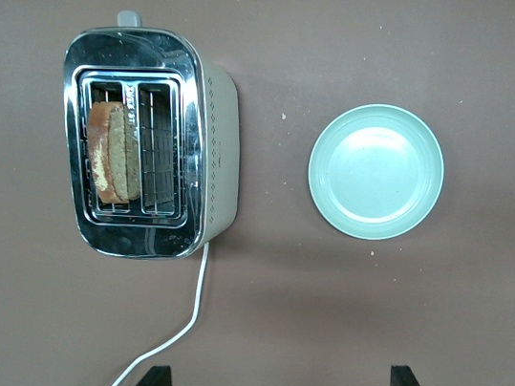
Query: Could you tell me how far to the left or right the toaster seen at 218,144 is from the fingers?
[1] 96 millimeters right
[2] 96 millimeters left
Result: [2] 96 millimeters left
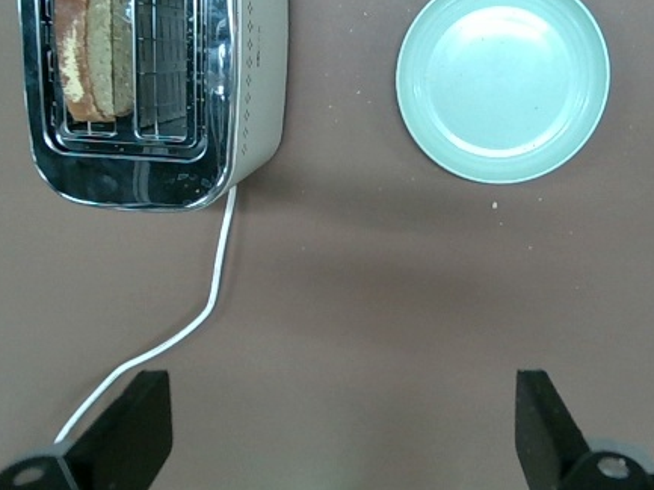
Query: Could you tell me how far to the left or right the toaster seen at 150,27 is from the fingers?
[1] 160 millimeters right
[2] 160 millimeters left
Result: [2] 160 millimeters left
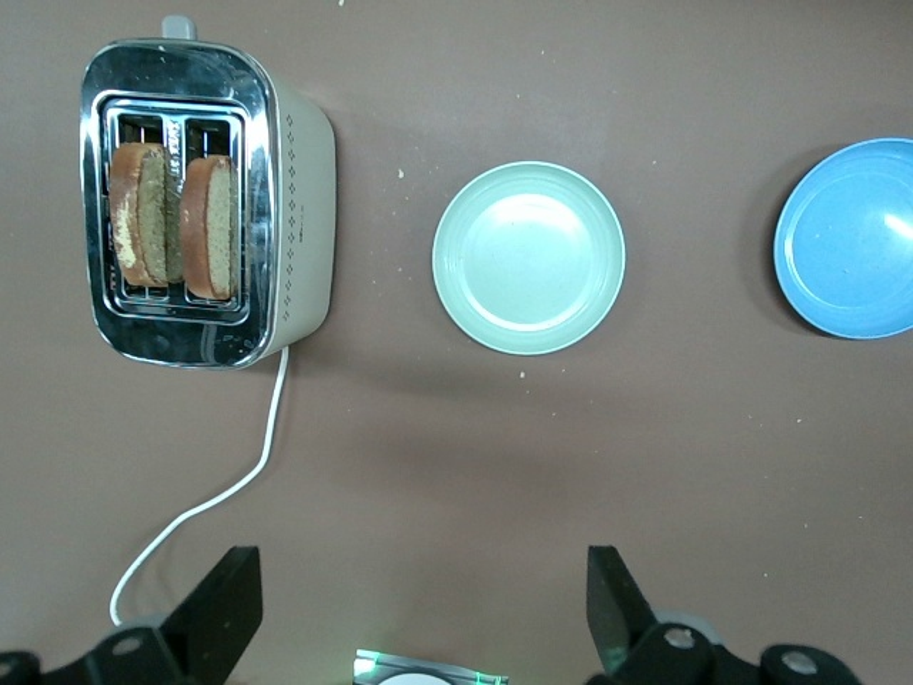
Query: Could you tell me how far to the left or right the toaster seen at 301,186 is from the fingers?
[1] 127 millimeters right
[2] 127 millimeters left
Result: [2] 127 millimeters left
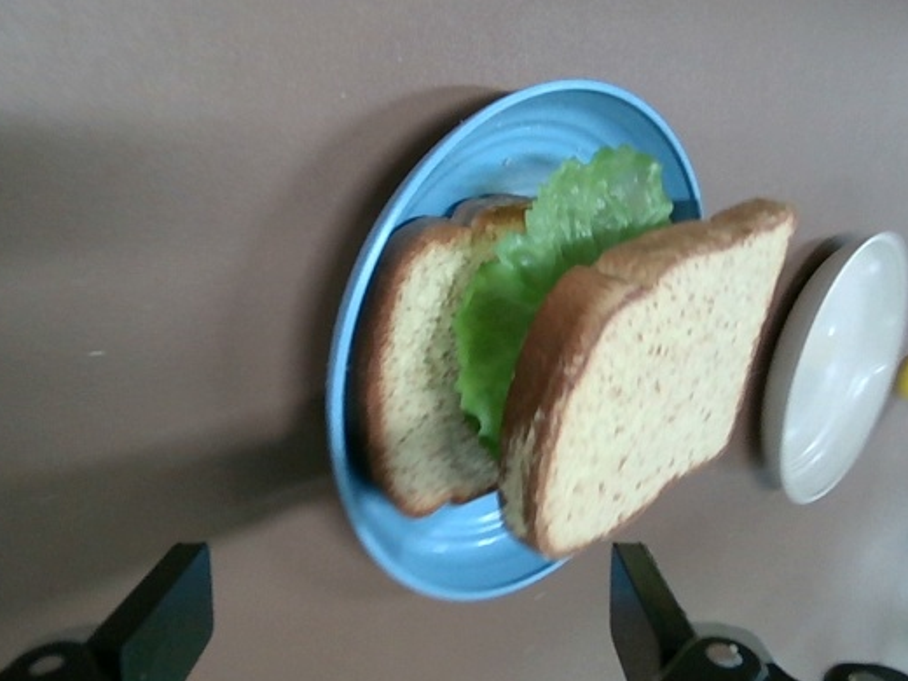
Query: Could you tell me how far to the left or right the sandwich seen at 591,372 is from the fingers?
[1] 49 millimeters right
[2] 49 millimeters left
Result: [1] 49 millimeters right
